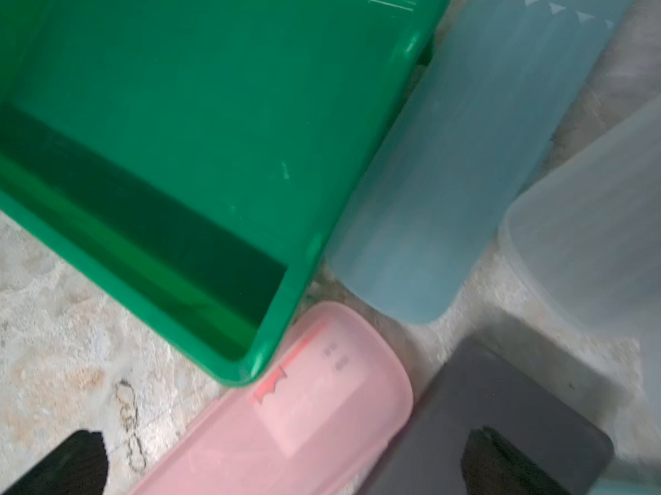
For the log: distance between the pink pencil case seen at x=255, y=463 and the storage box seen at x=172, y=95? 0.235 m
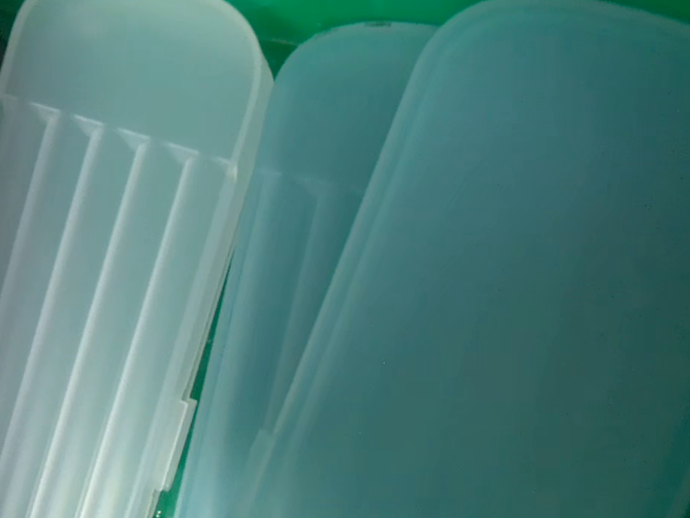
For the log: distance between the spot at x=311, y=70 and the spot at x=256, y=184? 0.028 m
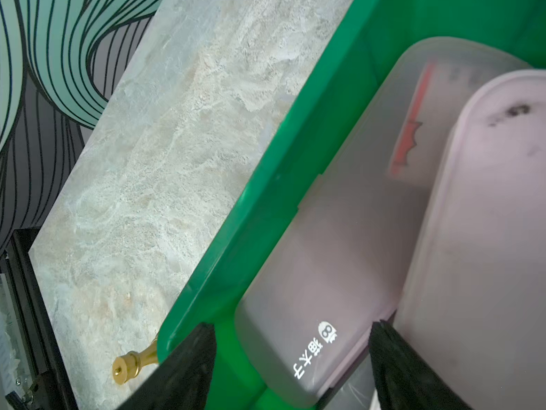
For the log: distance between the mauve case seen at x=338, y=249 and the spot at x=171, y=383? 0.099 m
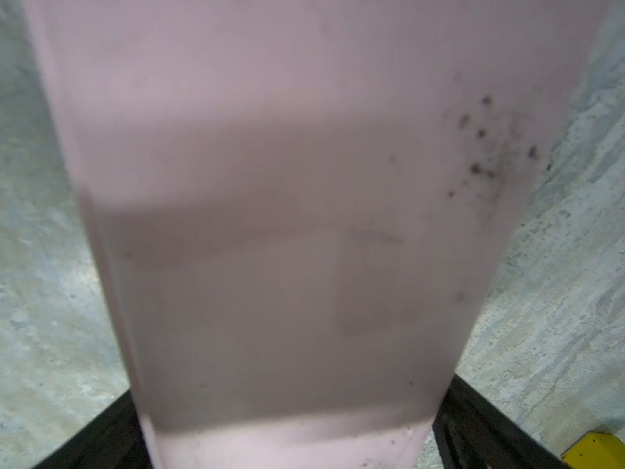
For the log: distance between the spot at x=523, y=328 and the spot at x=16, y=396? 0.208 m
